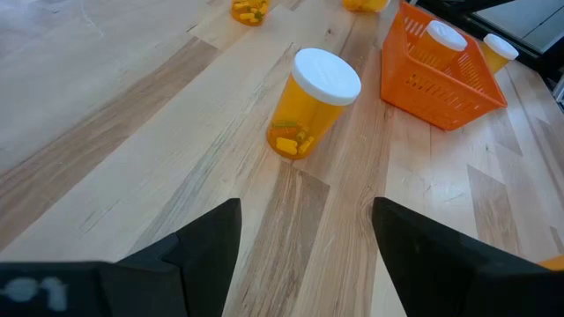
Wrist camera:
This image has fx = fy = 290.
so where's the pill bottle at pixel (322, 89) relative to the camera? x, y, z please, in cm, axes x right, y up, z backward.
2.1, 4.1, -16.0
